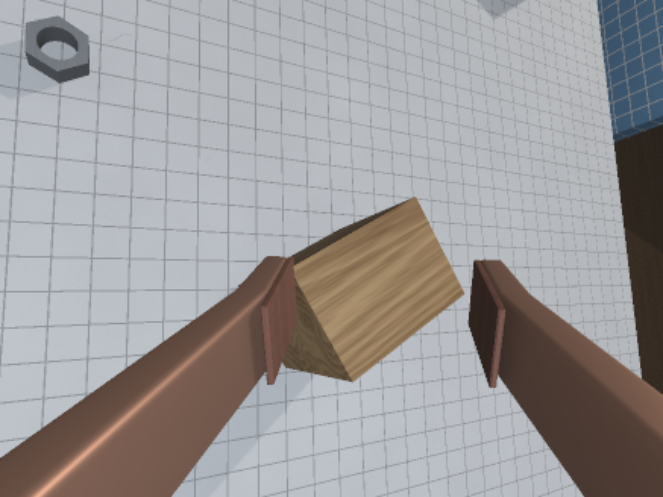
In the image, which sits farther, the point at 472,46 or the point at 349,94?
the point at 472,46

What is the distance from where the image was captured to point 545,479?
0.265 m

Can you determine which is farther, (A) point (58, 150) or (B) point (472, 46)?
(B) point (472, 46)

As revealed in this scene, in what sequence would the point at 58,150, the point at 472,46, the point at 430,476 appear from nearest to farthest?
the point at 58,150
the point at 430,476
the point at 472,46

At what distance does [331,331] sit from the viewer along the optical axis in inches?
5.90

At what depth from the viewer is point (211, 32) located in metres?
0.221

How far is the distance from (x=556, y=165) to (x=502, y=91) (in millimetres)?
66

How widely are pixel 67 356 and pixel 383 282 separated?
4.66 inches

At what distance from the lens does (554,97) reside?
32.3cm

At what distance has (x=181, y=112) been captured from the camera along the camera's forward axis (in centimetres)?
20.9

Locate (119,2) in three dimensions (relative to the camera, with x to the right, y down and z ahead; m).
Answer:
(-0.088, -0.104, 0.206)

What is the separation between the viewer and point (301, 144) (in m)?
0.231

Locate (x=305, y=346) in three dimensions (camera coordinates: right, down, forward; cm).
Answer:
(-0.9, 3.6, 17.2)

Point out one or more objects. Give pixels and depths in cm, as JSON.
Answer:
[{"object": "nut", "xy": [62, 35], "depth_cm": 19.0}, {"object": "block", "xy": [367, 291], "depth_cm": 15.8}]

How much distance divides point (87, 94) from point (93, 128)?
0.54 inches

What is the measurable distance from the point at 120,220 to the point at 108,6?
91 mm

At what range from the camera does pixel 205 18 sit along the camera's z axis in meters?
0.221

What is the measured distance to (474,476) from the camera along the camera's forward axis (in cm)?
24.4
